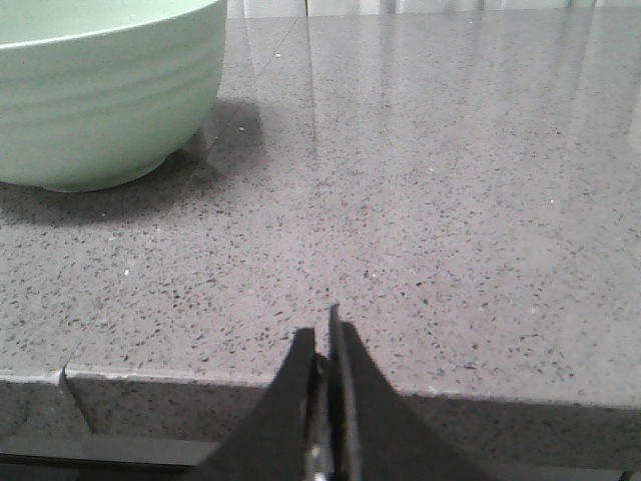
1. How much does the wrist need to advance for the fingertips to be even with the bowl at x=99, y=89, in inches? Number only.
5.4
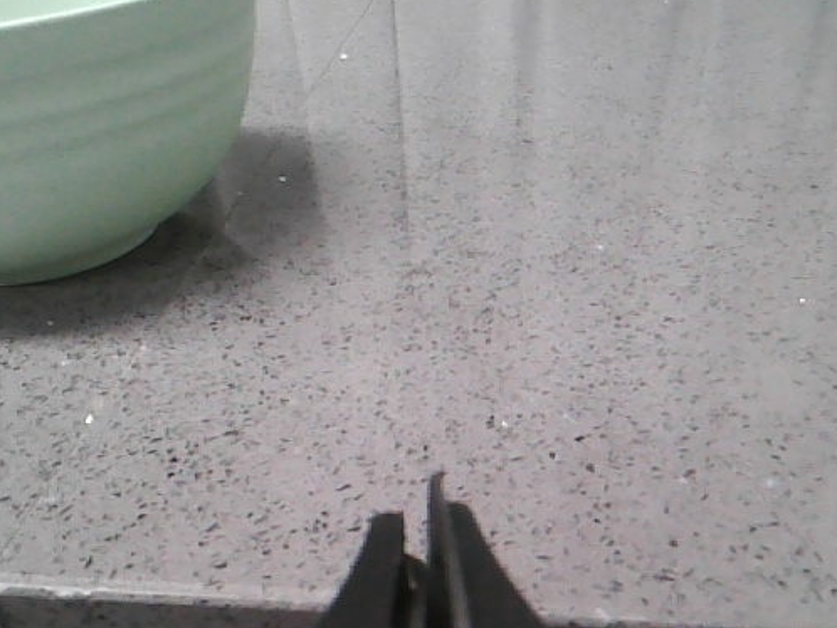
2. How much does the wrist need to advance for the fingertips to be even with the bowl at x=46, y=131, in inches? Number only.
5.4
